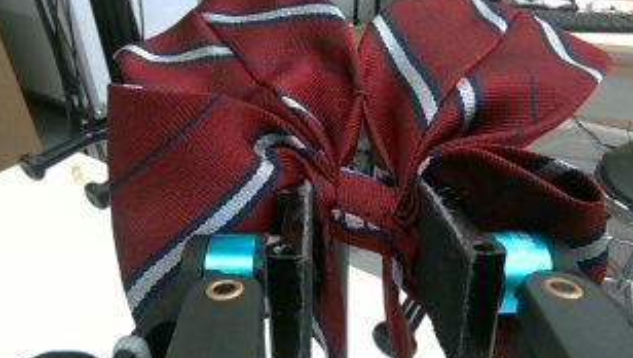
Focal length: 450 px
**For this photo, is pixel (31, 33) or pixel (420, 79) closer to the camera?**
pixel (420, 79)

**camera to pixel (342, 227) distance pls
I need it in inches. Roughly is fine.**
5 inches

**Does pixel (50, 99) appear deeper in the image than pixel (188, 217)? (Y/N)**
Y

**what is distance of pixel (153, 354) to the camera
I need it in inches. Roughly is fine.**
3 inches

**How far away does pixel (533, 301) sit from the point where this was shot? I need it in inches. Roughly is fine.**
3 inches

